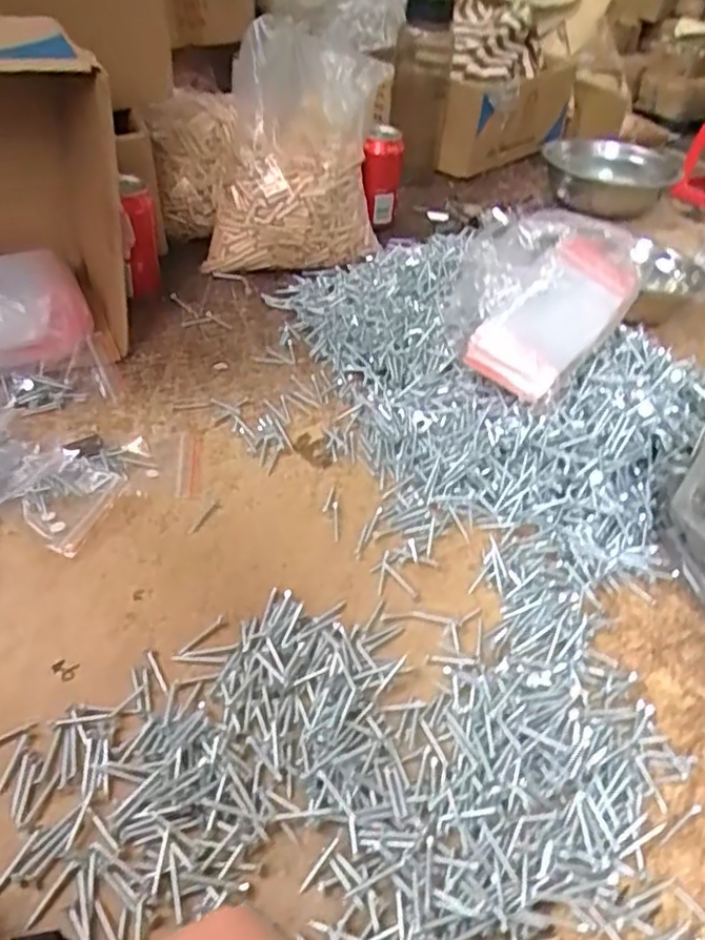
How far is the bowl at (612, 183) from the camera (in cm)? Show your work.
Edges: (541, 154), (678, 181)
Actual size ≈ 21.5 cm
Size in pixels = √((678 − 541)² + (181 − 154)²) = 140 px
Focal length ≈ 700 px
Depth = focal length × actual size ÷ size in pixels = 700 × 21.5 ÷ 140 = 107.5 cm
